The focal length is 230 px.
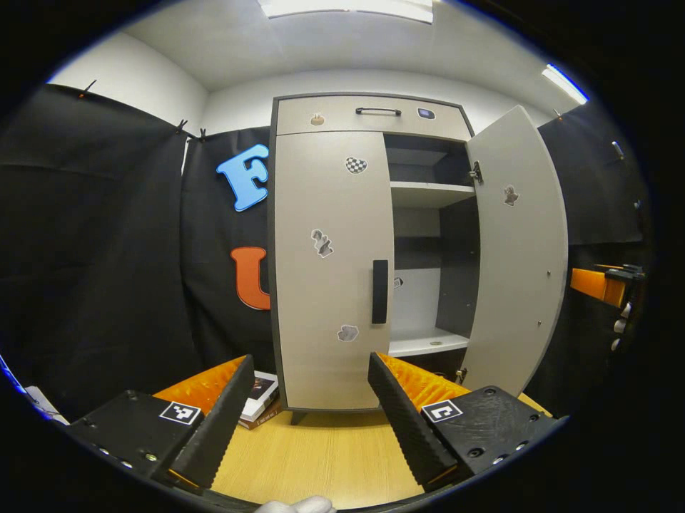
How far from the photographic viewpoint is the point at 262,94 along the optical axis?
1.118m

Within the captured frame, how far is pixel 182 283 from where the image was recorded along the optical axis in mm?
836

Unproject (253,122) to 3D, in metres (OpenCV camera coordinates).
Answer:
(-0.511, -0.940, 1.096)

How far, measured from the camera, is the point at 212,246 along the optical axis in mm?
860

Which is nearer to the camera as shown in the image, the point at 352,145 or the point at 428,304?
the point at 352,145

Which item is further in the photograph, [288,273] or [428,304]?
[428,304]

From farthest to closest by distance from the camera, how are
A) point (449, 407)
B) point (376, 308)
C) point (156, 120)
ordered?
1. point (156, 120)
2. point (376, 308)
3. point (449, 407)

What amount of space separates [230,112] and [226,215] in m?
0.971

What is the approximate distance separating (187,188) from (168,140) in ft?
0.961

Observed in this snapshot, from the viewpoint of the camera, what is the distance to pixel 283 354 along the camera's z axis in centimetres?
46.5

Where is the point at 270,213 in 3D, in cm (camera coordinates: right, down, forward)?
(-14.4, -10.1, 44.1)

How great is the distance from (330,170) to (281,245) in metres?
0.206

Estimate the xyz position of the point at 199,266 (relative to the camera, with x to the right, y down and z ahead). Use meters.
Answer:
(-0.617, 0.050, 0.850)

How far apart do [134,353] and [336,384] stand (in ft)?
2.423

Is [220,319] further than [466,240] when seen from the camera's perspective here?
Yes

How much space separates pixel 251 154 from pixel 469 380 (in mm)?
1237

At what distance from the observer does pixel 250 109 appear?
1107 millimetres

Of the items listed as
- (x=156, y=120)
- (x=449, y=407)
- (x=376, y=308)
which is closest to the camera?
(x=449, y=407)

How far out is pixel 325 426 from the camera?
513mm

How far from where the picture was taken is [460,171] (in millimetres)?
527

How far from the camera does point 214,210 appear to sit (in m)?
0.857

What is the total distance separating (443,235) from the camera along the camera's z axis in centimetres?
70.2

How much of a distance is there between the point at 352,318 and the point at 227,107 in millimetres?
1662
